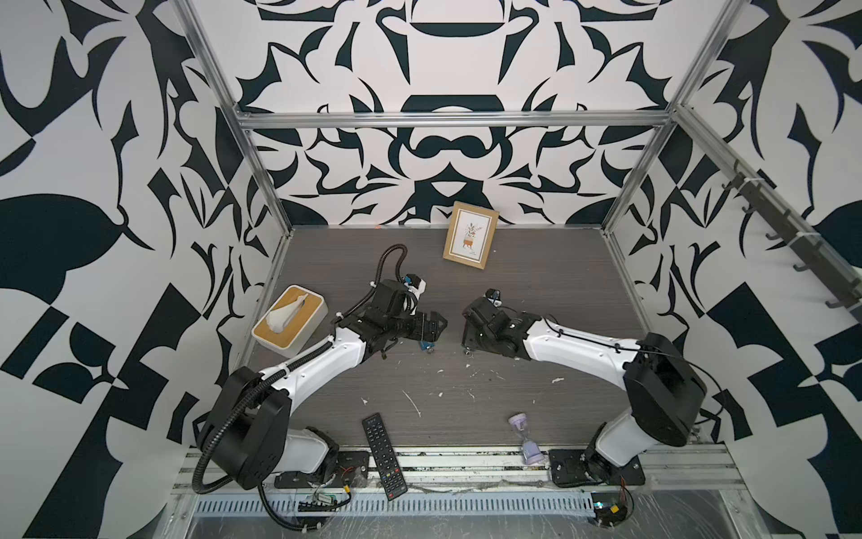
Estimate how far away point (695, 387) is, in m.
0.478
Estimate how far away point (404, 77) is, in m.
0.882
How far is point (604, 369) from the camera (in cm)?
50.7
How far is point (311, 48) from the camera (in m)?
0.830
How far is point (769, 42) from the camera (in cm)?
68.9
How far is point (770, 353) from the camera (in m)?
0.678
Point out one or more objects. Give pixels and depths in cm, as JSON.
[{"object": "purple hourglass timer", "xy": [532, 456], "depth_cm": 74.7}, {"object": "white cable duct", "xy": [231, 504], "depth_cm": 71.4}, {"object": "black remote control", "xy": [393, 481], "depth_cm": 73.0}, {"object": "wooden picture frame", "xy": [470, 233], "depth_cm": 109.7}]
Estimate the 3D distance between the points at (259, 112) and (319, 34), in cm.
28.8
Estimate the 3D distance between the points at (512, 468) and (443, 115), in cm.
91.3
